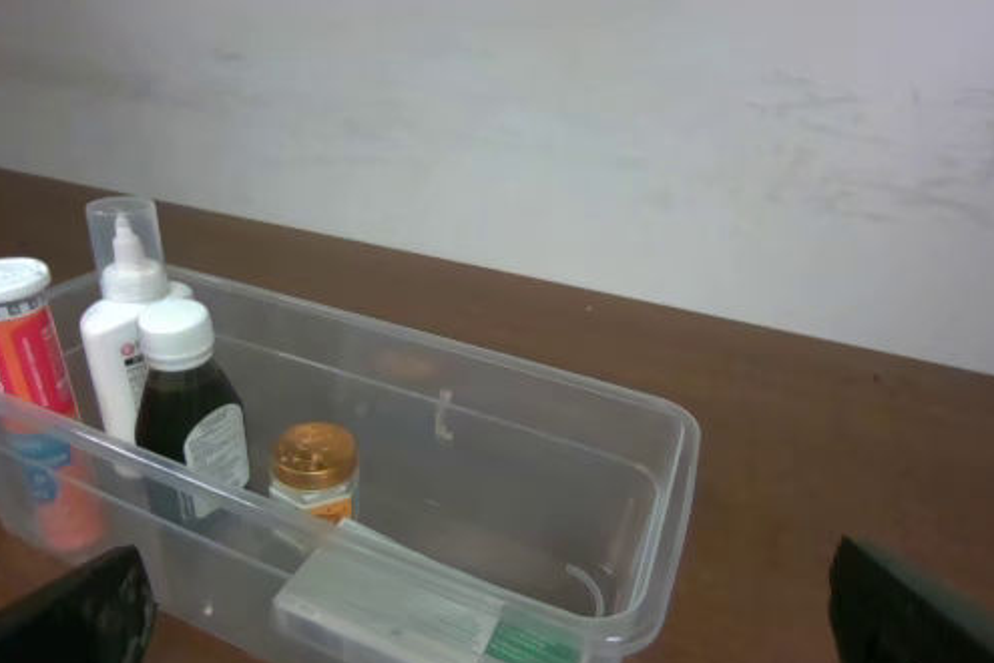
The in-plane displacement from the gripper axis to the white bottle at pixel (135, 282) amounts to 16.0 cm to the left and 3.2 cm down.
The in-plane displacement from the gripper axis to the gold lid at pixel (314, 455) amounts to 7.3 cm to the left and 10.5 cm down.
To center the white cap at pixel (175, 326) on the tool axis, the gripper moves 12.6 cm to the left and 3.8 cm down.
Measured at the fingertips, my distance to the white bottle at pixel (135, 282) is 27.6 cm.
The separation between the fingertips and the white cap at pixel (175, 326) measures 22.7 cm.
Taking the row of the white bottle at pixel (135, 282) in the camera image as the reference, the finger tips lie below it.
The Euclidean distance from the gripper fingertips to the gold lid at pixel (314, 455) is 22.7 cm.
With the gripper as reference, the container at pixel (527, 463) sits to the right.
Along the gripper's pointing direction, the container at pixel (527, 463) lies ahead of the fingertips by 18.3 cm.
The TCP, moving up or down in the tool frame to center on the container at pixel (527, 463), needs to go 10.7 cm down.
